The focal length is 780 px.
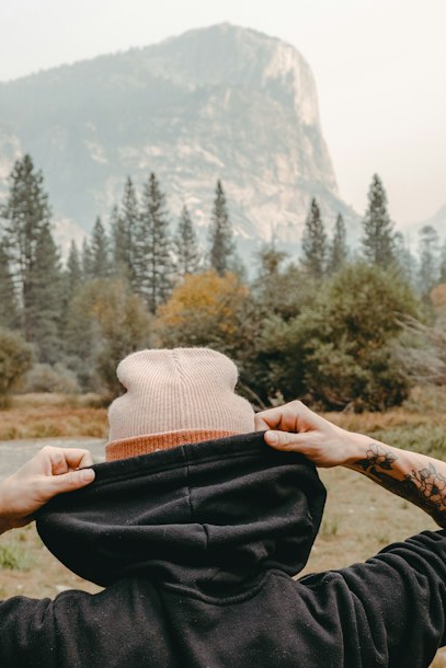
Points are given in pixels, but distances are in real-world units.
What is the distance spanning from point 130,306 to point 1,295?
22.3m

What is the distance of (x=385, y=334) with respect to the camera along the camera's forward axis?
77.6 feet

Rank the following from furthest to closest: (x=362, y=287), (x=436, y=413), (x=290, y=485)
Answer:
(x=362, y=287) > (x=436, y=413) > (x=290, y=485)

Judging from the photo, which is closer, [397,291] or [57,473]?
[57,473]

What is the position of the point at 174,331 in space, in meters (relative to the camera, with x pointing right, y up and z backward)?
(-1.99, -0.03, -32.23)

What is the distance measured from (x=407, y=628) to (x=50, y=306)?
68578 mm

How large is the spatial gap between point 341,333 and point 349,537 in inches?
632

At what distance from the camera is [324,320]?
24227 millimetres

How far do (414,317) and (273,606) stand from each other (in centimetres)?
2432

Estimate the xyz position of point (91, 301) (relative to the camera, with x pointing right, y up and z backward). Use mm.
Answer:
(-10419, 2265, -62658)

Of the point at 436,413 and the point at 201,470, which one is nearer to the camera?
the point at 201,470

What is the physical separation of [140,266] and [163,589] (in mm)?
80292

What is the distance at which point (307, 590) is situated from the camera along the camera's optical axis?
1240 mm

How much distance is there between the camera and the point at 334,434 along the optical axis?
1.35 meters

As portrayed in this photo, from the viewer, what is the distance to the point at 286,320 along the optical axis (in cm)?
2723

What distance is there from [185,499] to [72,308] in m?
69.0

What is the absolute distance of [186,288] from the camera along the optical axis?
51203mm

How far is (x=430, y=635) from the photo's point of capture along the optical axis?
1268mm

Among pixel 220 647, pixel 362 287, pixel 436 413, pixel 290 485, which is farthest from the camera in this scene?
pixel 362 287

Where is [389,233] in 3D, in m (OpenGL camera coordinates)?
(15.28, 8.77, -75.59)

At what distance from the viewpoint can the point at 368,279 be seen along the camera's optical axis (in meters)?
25.0

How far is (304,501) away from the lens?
4.28 ft

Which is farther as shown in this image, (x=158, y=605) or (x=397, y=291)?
(x=397, y=291)
